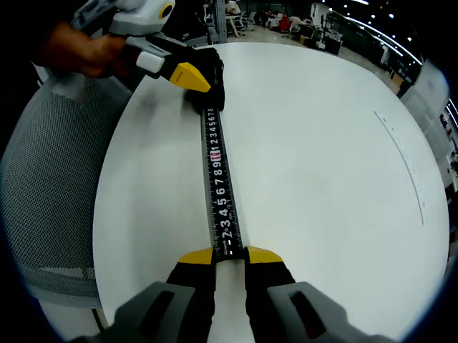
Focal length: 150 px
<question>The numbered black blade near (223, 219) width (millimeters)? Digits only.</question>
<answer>23</answer>
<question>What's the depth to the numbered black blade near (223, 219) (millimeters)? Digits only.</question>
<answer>120</answer>
